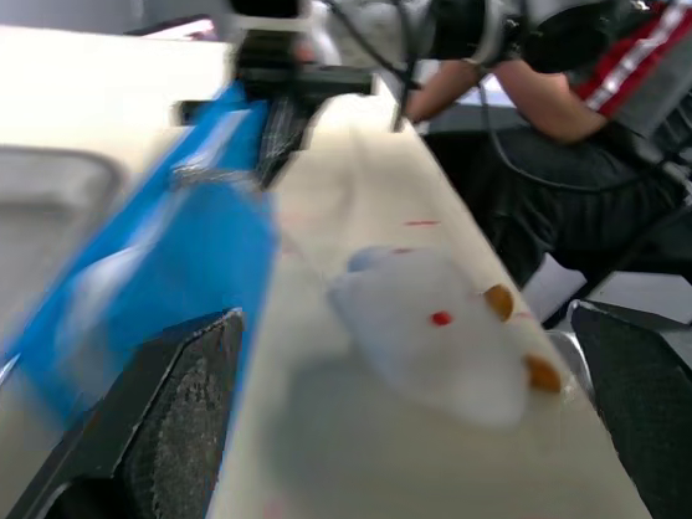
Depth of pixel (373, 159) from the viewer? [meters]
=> 0.399
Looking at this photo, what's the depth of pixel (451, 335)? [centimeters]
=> 22.3
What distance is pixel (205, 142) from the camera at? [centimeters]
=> 18.2
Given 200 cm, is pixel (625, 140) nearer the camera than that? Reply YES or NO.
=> YES.
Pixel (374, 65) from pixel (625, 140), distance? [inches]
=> 30.2
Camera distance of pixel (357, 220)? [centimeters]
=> 31.8
